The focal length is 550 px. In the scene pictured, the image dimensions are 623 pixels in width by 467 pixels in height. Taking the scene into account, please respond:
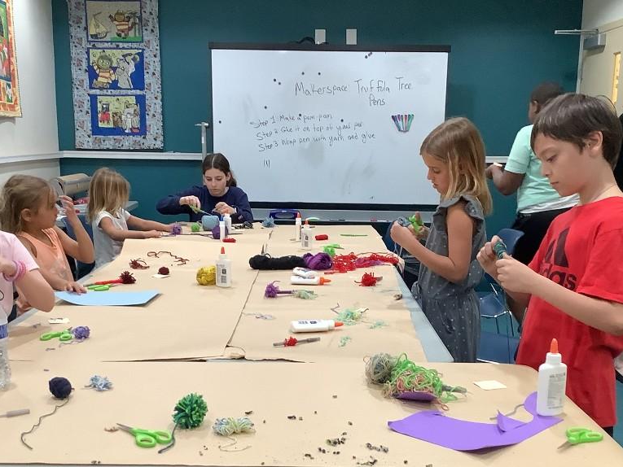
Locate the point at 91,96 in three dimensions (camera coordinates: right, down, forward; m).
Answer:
(-1.85, -1.16, 4.57)

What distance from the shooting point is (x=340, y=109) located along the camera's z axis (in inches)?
174

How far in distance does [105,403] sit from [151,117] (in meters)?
3.91

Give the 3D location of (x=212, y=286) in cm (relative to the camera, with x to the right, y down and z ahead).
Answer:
(-37, 20, 202)

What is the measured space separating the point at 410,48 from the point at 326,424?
3822 millimetres

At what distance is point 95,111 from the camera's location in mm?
4595

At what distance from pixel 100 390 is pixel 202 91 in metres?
3.87

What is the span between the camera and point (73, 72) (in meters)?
4.53

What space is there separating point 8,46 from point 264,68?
1823mm

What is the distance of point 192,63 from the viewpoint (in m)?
4.58

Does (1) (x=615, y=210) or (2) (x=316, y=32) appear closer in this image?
(1) (x=615, y=210)

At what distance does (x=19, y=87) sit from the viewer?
3937 mm

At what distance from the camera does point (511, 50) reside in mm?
4633

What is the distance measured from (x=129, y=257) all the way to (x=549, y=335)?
71.1 inches

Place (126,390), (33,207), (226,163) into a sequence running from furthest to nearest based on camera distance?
(226,163) > (33,207) > (126,390)

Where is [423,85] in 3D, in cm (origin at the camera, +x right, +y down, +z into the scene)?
(87, -116, 437)

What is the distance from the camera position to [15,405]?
103 cm

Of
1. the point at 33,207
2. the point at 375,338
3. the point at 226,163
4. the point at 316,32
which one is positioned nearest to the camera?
the point at 375,338

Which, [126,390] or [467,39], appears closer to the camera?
[126,390]

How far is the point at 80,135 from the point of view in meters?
4.63

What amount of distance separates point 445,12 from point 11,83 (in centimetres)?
338

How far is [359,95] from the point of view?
4.40 metres

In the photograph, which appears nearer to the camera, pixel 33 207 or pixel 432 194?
pixel 33 207
